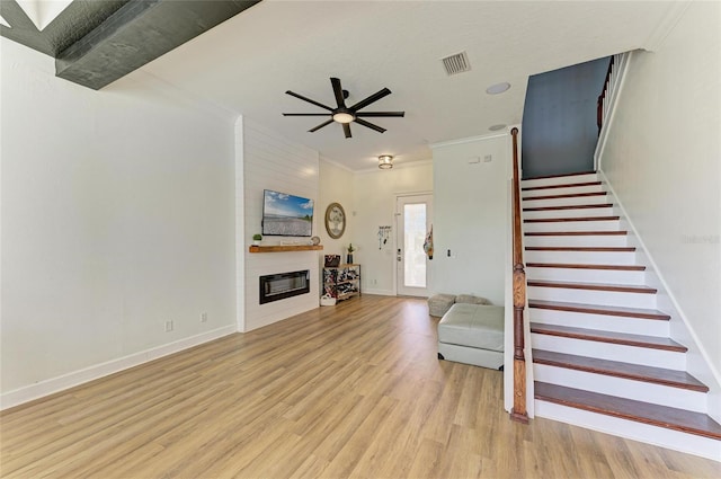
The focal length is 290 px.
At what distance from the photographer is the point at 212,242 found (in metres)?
3.85

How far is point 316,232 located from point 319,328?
2.04 metres

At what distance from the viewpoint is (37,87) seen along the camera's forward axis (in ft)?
8.07

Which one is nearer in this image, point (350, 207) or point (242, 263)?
point (242, 263)

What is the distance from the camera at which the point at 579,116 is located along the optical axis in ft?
17.9

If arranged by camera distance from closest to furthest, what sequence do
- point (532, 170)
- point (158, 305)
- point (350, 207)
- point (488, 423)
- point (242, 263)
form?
point (488, 423) → point (158, 305) → point (242, 263) → point (532, 170) → point (350, 207)

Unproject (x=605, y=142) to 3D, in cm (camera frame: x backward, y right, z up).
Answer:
(-407, 339, 134)

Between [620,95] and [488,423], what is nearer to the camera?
[488,423]

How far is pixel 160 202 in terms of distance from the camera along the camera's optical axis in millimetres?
3279

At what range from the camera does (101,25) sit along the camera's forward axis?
7.15ft

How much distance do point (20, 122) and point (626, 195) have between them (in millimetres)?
5758

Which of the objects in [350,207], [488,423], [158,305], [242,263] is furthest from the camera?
[350,207]

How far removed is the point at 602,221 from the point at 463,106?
2.16 meters

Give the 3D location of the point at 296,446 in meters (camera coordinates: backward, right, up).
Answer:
(-1.84, -0.40, -1.30)

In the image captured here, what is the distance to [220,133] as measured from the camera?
156 inches

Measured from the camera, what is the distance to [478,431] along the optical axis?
1.97 m

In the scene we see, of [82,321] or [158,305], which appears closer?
[82,321]

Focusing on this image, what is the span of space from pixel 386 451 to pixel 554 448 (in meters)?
1.03

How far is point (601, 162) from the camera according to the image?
4.30 metres

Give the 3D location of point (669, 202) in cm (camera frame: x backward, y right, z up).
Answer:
(-236, 248, 30)

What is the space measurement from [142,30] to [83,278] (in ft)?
7.09

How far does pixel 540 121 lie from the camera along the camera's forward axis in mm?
5754

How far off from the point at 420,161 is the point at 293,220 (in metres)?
3.16
